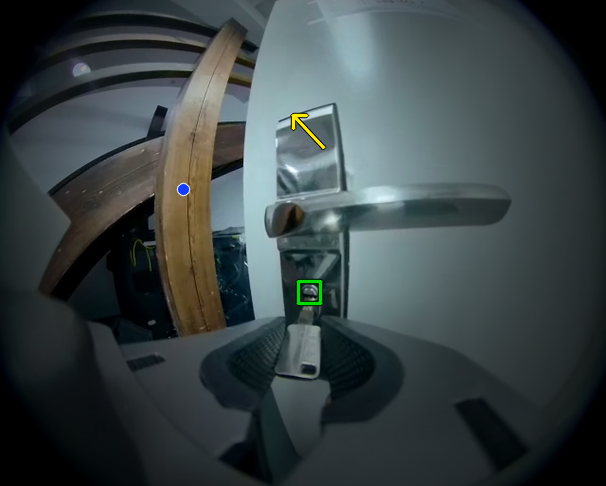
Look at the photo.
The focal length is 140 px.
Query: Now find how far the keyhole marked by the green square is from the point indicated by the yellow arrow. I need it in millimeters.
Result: My estimate is 186 mm.
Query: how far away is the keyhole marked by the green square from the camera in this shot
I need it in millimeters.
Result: About 128 mm from the camera.
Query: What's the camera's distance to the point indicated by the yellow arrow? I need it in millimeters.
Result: Looks like 125 mm.
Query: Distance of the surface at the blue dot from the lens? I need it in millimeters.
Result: About 312 mm.
